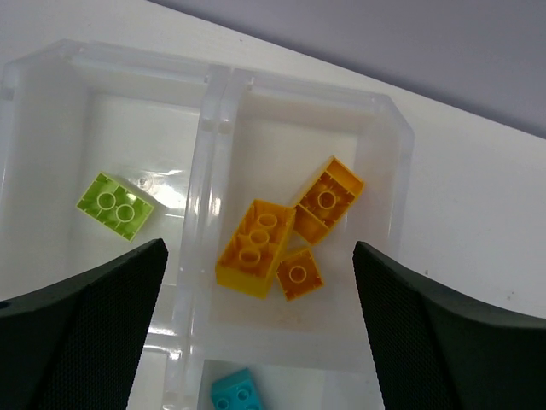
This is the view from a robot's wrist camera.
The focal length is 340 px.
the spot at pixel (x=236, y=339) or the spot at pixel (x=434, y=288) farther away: spot at pixel (x=236, y=339)
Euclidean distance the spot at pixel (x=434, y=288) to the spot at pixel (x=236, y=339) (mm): 131
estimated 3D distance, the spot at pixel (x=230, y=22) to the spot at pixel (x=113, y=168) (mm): 149
